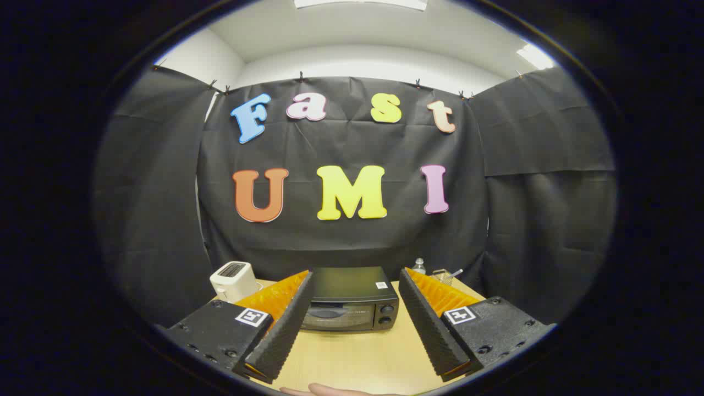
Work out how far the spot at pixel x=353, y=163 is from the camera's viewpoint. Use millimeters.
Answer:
869 millimeters
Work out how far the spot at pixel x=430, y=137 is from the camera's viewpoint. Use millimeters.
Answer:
916 millimeters
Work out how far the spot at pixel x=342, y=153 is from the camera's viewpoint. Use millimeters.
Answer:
862 millimeters
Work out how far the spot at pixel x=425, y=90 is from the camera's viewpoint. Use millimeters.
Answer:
941 millimeters
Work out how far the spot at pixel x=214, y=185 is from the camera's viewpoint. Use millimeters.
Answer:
754 millimeters
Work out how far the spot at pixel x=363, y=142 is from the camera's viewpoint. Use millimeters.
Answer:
874 millimeters
